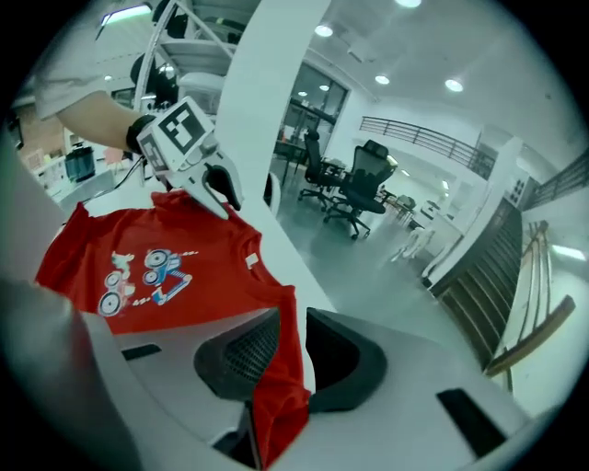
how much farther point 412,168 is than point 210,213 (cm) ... 350.3
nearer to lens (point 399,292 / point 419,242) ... point 399,292
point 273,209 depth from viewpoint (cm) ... 107.5
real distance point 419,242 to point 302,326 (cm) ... 216.7
